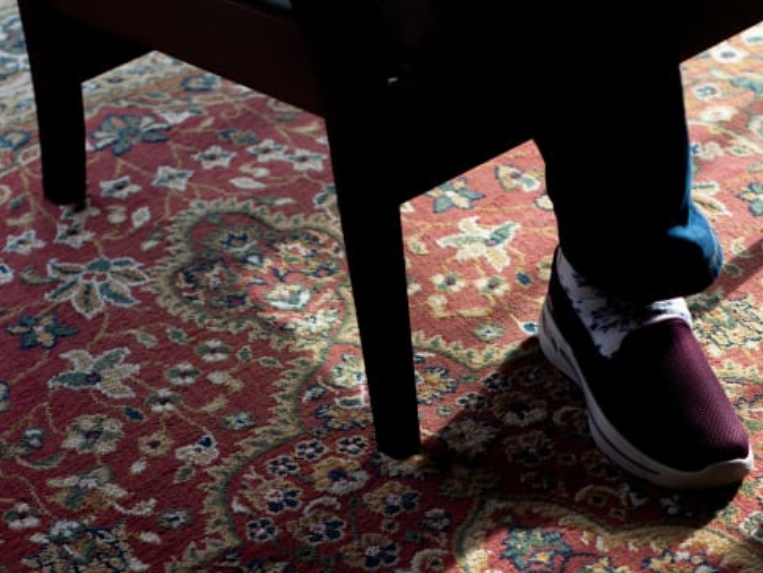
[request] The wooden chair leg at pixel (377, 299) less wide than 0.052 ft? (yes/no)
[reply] No.
